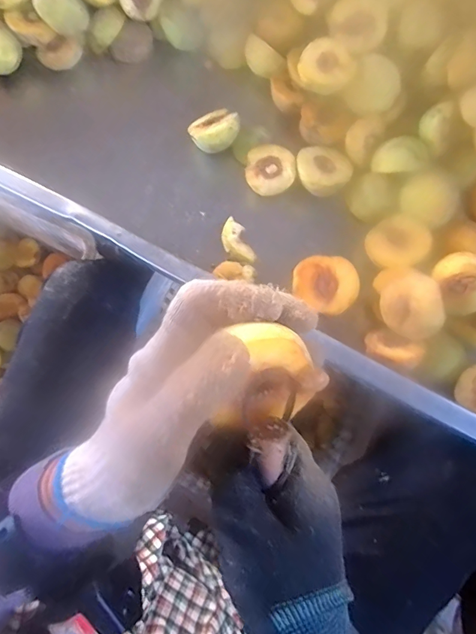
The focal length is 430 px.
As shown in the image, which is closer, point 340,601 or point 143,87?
point 340,601

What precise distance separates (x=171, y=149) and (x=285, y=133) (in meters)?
0.153

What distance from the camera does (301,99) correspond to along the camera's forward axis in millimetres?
482

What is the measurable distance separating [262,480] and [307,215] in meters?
0.370

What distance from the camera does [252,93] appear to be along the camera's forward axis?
0.536 meters

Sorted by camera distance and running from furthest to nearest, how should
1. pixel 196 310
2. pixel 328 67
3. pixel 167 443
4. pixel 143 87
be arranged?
pixel 143 87 → pixel 328 67 → pixel 196 310 → pixel 167 443

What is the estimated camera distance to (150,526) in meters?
0.401

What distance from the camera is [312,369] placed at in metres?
0.217

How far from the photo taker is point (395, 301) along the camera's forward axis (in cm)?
40.8

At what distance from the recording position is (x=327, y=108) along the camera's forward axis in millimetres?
473

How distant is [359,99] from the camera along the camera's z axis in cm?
44.9

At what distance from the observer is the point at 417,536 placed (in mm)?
390

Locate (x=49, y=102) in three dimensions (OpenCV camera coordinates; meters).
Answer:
(-0.263, -0.300, 0.565)

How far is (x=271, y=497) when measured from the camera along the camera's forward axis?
0.215 metres

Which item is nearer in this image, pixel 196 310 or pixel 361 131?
pixel 196 310

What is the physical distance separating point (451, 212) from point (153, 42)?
0.446 m

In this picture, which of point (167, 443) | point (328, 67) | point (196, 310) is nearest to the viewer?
point (167, 443)

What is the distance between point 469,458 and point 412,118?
35.9 centimetres

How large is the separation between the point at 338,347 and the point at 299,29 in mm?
367

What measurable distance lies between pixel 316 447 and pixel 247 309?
1.849ft

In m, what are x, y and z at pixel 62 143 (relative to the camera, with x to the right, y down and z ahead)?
(-0.235, -0.233, 0.549)

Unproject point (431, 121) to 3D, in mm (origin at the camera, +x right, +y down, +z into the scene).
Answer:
(209, -211, 447)

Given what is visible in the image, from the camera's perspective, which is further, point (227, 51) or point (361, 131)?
point (227, 51)
